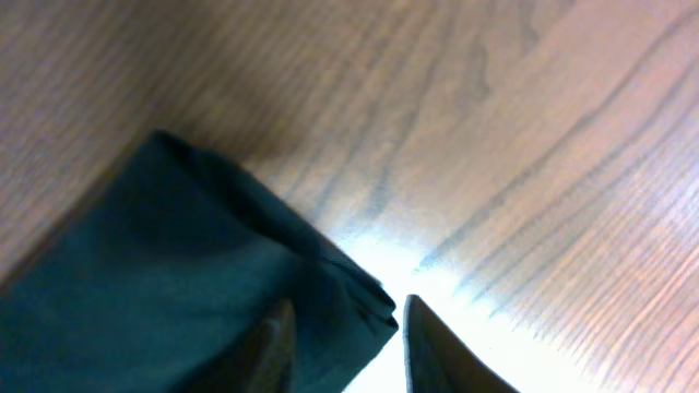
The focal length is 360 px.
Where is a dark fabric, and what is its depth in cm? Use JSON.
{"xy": [188, 251], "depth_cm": 15.0}
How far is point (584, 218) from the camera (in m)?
0.193
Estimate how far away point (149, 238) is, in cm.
14.6
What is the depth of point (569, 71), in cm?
17.7
